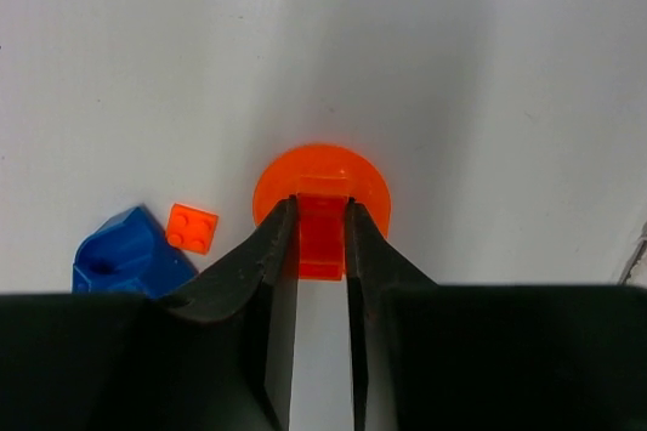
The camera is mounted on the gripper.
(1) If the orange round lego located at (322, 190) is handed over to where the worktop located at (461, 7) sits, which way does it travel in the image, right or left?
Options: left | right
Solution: right
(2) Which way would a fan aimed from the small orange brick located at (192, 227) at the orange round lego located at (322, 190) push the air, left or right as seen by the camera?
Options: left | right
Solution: right
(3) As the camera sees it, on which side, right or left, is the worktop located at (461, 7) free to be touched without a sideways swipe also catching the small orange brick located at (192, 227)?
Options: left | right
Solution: right
